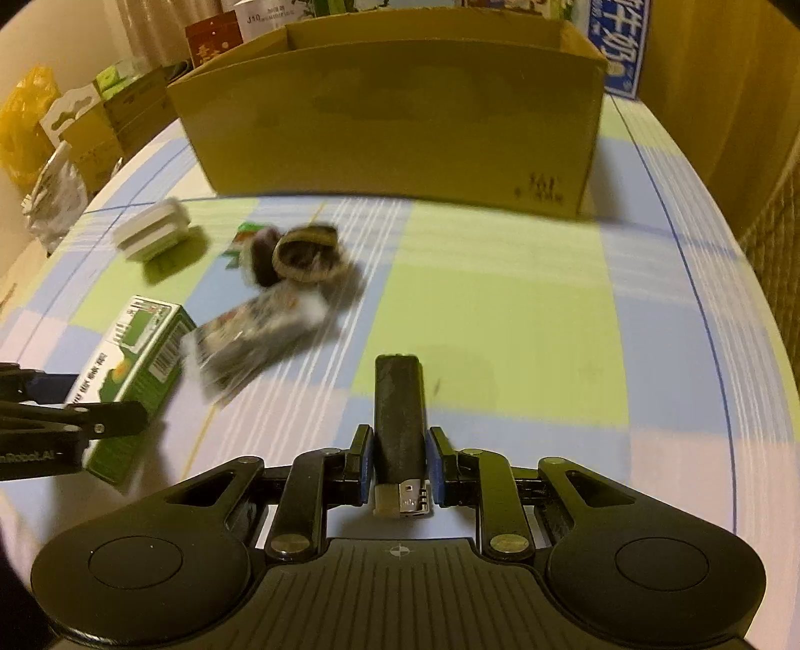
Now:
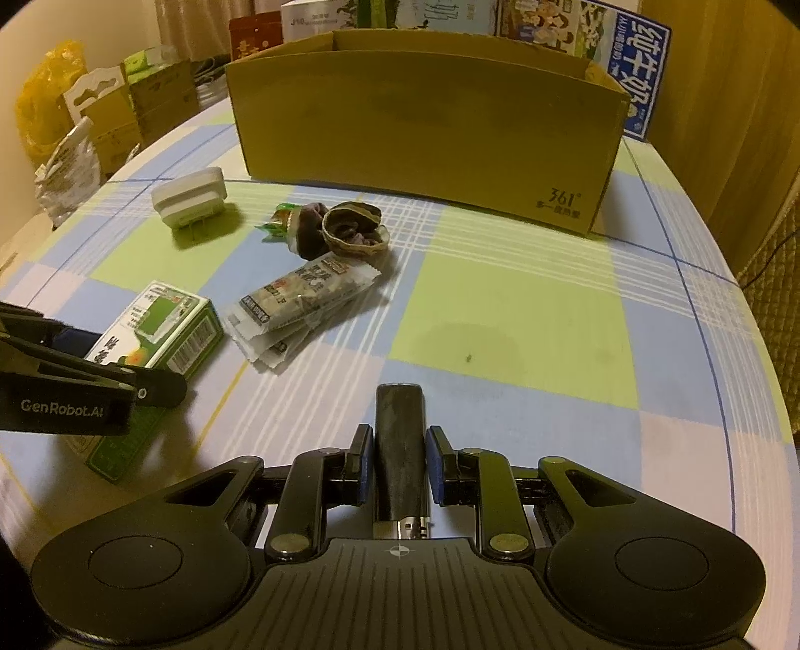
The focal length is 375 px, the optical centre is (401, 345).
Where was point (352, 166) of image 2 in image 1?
[311, 172]
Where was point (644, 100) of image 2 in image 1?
[631, 57]
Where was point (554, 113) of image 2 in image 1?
[519, 90]
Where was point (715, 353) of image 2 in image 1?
[720, 347]
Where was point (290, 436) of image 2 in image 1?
hidden
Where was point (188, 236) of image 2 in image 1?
[156, 269]
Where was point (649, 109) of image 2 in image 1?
[638, 66]
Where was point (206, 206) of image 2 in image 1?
[167, 239]
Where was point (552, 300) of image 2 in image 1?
[533, 305]
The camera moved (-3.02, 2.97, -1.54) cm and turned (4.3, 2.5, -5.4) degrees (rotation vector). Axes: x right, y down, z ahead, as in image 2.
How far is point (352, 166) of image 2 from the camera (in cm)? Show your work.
Same point in image 1: (311, 172)
Lens distortion: too large to triangulate
Depth by eye: about 30.3 cm
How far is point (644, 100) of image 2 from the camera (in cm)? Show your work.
Same point in image 1: (631, 57)
Lens distortion: too large to triangulate
Depth by eye: about 41.1 cm
